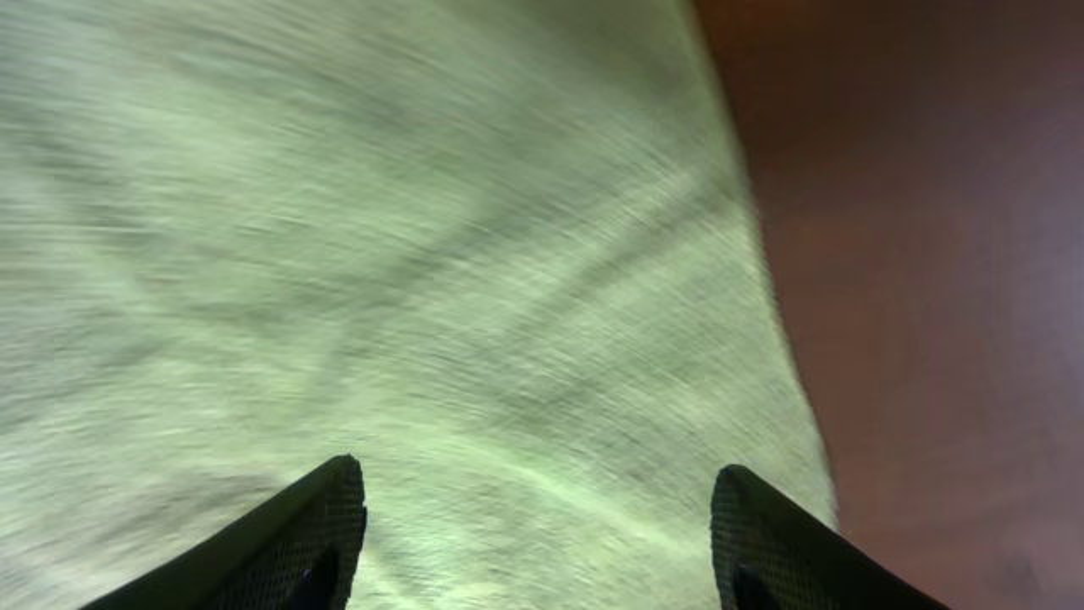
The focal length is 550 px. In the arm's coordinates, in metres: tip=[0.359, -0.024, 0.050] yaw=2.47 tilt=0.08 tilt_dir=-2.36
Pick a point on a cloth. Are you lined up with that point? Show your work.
Cloth: pixel (378, 222)
Spot straight below the gripper: (535, 361)
Error right in the picture ≈ -0.040 m
Error up in the picture ≈ 0.036 m
Picture right, in the arm's axes = (cos(yaw), sin(yaw)) = (cos(2.47), sin(2.47)) = (-0.783, 0.622)
Picture up, in the arm's axes = (-sin(yaw), cos(yaw)) = (-0.622, -0.783)
Move = error right * picture right + error up * picture up = -0.040 * (-0.783, 0.622) + 0.036 * (-0.622, -0.783) = (0.009, -0.053) m
New position = tip + move = (0.359, -0.024) + (0.009, -0.053) = (0.368, -0.077) m
Distance to move = sqrt(0.009^2 + (-0.053)^2) = 0.054 m
Lined up (within 0.02 m)? 0.054 >= 0.02, so no
